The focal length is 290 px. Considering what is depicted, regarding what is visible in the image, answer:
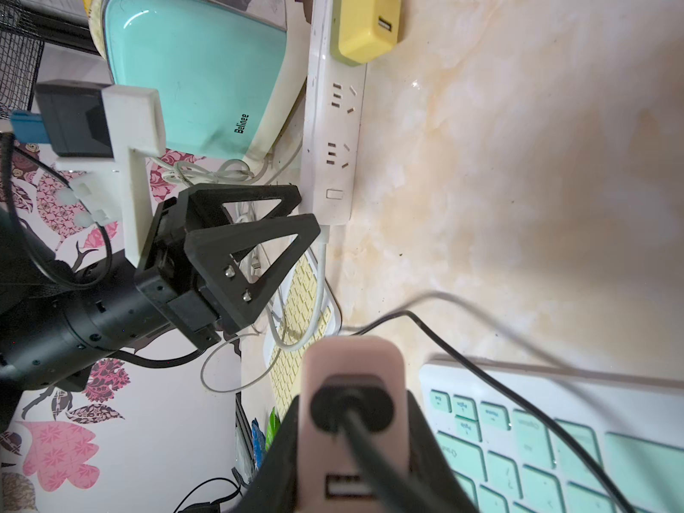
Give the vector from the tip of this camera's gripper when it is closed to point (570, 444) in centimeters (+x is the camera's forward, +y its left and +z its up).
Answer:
(1.6, -8.7, -2.1)

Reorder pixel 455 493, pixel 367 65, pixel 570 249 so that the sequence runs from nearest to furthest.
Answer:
1. pixel 455 493
2. pixel 570 249
3. pixel 367 65

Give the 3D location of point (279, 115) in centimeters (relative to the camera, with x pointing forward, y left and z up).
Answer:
(35.9, 7.8, 16.6)

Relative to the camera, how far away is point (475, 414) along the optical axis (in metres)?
0.149

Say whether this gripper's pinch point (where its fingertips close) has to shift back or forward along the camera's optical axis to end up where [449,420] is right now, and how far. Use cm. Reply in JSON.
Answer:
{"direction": "forward", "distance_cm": 6.7}

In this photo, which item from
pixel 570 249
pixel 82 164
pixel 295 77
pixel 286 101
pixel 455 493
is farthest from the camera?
pixel 286 101

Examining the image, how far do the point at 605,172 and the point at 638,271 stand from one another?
0.115 feet

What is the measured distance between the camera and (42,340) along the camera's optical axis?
18.0cm

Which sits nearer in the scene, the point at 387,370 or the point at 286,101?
the point at 387,370

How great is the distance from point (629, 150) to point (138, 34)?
1.183ft

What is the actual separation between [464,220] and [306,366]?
0.405 feet

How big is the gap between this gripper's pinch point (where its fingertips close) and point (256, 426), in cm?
48.0

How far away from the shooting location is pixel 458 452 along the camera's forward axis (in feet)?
0.516

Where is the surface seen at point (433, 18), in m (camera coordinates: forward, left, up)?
(0.173, -0.057, 0.138)

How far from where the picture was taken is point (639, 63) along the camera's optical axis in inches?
3.75

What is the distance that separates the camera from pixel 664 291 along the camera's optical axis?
0.092 meters

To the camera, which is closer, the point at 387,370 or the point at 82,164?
the point at 387,370

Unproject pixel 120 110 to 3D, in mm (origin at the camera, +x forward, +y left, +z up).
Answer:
(143, 110, 68)

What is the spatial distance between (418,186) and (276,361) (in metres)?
0.348

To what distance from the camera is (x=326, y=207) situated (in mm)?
244

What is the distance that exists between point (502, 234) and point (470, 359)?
64 mm

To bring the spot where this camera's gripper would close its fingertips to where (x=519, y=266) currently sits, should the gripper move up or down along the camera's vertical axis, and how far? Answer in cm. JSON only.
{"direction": "up", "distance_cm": 4.3}

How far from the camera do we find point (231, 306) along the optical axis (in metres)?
0.183

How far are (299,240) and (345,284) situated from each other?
83 millimetres

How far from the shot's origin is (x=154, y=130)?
152 mm

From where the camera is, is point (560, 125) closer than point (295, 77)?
Yes

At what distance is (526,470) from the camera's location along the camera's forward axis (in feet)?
0.416
